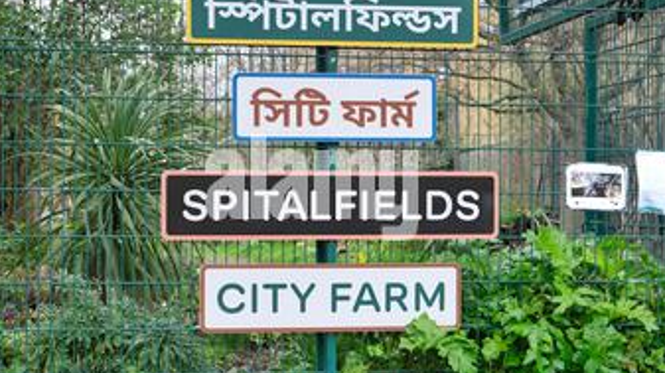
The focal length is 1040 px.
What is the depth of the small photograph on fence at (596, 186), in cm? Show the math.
Endpoints: (565, 186), (628, 186)
Physical size ≈ 34.1 cm
Size in pixels = 628 - 565 = 63 px
Depth = focal length * physical size / size in pixels = 1040 * 34.1 / 63 = 562.9 cm
